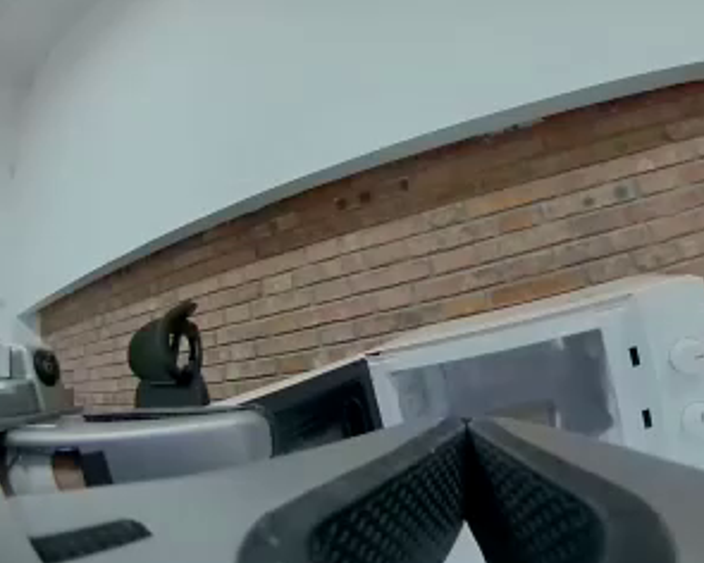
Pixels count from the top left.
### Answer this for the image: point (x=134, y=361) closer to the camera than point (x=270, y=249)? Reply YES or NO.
YES

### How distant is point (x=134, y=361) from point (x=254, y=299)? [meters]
Just about 0.436 m.

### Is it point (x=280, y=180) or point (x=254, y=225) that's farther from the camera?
Looks like point (x=254, y=225).

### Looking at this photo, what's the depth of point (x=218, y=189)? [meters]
Roughly 1.084 m.

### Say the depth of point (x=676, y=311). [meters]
About 0.279 m.

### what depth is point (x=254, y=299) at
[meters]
About 1.215 m from the camera.

